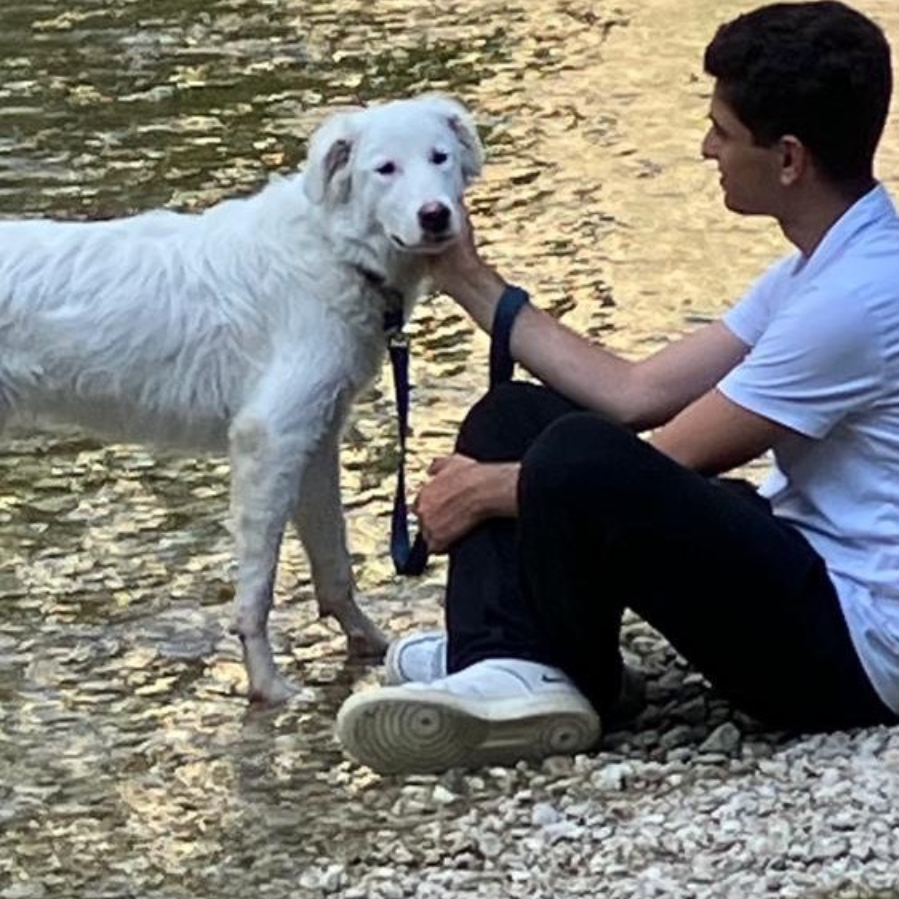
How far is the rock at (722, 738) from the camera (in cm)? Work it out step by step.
Edge pixels: (699, 746), (740, 746)
Physical span ≈ 8.6 cm
Apparent span = 740 − 699 = 41 px
Focal length ≈ 2500 px
Depth = focal length × physical span ÷ apparent span = 2500 × 8.6 ÷ 41 = 524.4 cm
